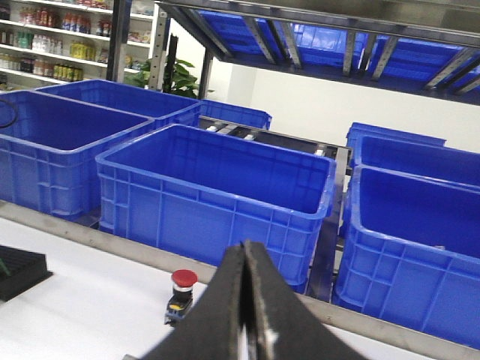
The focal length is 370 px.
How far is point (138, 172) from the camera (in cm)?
65.0
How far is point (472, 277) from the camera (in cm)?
53.5
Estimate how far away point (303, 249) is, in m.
0.610
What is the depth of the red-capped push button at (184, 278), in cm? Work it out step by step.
Actual size ≈ 3.7 cm
Opposite edges: (172, 278), (197, 278)
Size in pixels = 197 - 172 = 25 px
Distance from the camera = focal length × actual size / size in pixels = 370 × 3.7 / 25 = 54.8 cm
